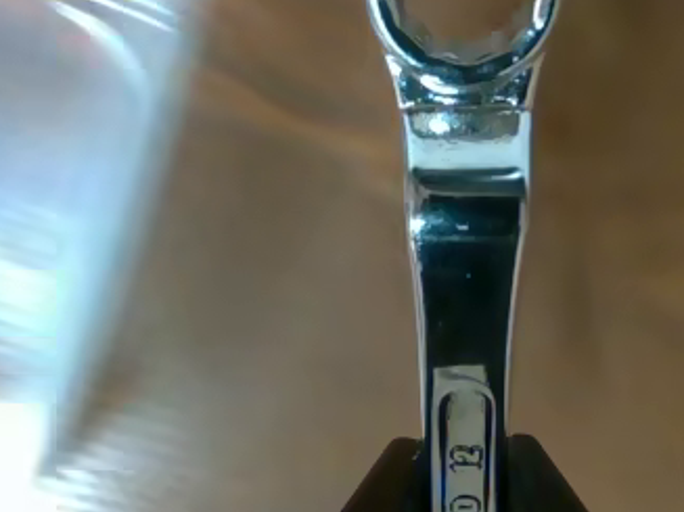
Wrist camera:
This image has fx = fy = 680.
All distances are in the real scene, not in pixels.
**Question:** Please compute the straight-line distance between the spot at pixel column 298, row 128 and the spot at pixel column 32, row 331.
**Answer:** 10.5 centimeters

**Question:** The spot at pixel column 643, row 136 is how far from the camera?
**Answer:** 24.0 centimeters

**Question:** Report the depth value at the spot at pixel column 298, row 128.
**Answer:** 23.0 centimeters

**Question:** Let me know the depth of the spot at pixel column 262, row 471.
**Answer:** 24.3 centimeters

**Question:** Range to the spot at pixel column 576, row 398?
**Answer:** 25.0 centimeters

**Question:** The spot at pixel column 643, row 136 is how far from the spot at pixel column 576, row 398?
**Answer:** 10.3 centimeters

